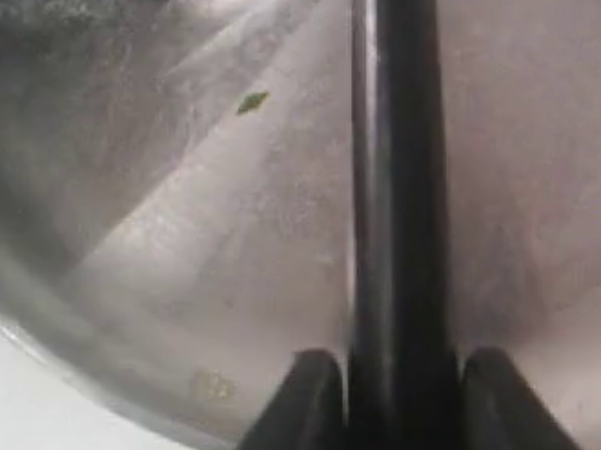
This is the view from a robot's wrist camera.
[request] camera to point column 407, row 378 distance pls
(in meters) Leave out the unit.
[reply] 0.119
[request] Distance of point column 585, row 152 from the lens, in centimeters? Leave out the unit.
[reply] 18.1
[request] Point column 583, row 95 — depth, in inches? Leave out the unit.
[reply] 7.2
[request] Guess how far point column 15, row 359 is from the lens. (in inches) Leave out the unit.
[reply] 8.6
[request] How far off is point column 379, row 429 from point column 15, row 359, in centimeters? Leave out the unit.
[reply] 14.2
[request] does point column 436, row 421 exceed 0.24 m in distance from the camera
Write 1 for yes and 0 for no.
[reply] 0
